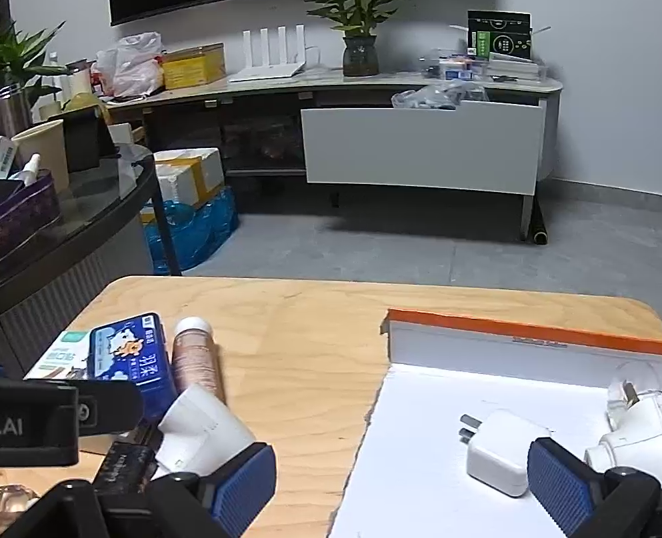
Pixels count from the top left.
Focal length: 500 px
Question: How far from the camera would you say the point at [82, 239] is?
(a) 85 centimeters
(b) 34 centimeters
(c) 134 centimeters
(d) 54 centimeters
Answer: (d)

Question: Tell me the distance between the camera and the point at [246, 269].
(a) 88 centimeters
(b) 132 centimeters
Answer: (b)

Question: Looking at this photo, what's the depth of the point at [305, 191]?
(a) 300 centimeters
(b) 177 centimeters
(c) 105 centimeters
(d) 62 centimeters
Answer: (b)

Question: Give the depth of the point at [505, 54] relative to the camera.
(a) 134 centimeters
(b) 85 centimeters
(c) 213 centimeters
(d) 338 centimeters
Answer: (a)

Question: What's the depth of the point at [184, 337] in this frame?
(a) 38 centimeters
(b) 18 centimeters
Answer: (a)

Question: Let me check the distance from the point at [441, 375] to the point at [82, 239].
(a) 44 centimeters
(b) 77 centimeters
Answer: (a)

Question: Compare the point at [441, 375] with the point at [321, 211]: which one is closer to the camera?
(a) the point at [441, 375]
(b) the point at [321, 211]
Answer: (a)

